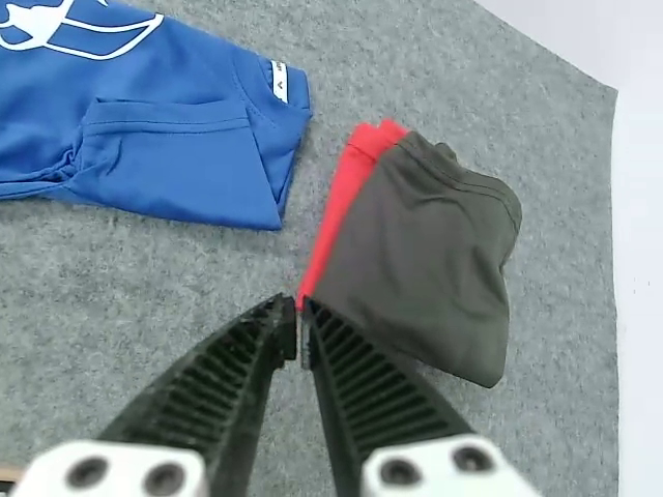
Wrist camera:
Prompt: Find the distance between the dark olive shirt at pixel x=430, y=260 and the camera.
Response: Around 365 mm.

Prompt: distance camera point x=164, y=347
Response: Around 297 mm.

Prompt: Point x=197, y=123 is it farther from camera than point x=369, y=56? True or false?
Response: False.

Prompt: Find the distance between point x=22, y=443 and the camera.
Response: Around 255 mm.

Prompt: Checking: how far is point x=433, y=449 from the dark olive shirt at pixel x=430, y=260?
Response: Around 296 mm.

Prompt: Which is further off, point x=218, y=201 or point x=217, y=442?
Response: Point x=218, y=201.

Prompt: Please estimate how far point x=197, y=123 lies from point x=164, y=347.
Response: Around 153 mm.

